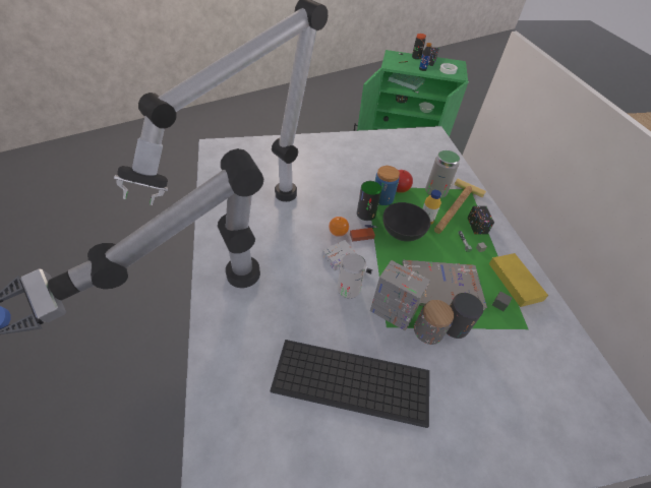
Prompt: How far is the can seen at 464,314 from me, looking through this camera?
[A] 624 mm
[B] 893 mm
[C] 436 mm
Response: B

Prompt: Give me the depth of the hammer seen at 459,202.
[A] 2742 mm
[B] 1287 mm
Response: B

Prompt: The bowl seen at 406,221 is how far from the camera?
[A] 1235 mm
[B] 2172 mm
Response: A

Prompt: Can you tell how far the box seen at 337,253 is from the camera?
[A] 566 mm
[B] 4171 mm
[C] 1101 mm
[D] 2143 mm
Response: C

Prompt: Check which of the point at 132,195 and the point at 119,387 is farther from the camera.
[A] the point at 119,387
[B] the point at 132,195
Response: B

Prompt: Estimate the camera's range to the point at 347,284.
[A] 2735 mm
[B] 4562 mm
[C] 1639 mm
[D] 983 mm
Response: D

Prompt: Estimate the camera's range to the point at 454,308.
[A] 911 mm
[B] 1730 mm
Response: A

Prompt: Between the point at 227,170 and the point at 467,174, which is at greater depth?
[A] the point at 227,170
[B] the point at 467,174
Response: B

